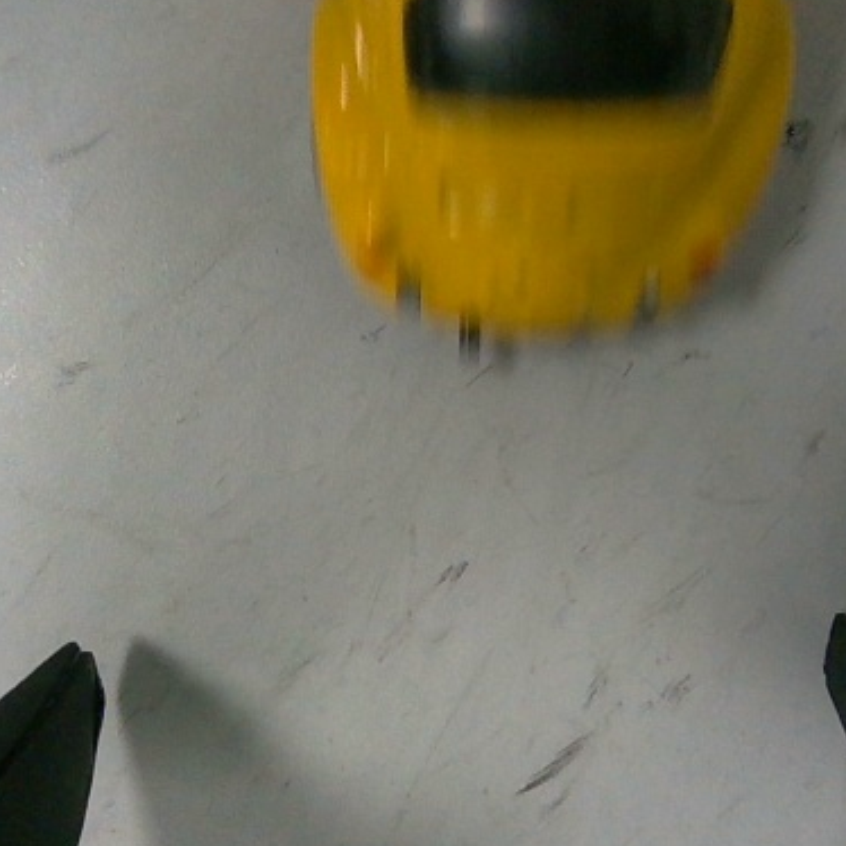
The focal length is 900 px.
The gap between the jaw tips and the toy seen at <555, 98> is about 59 millimetres.
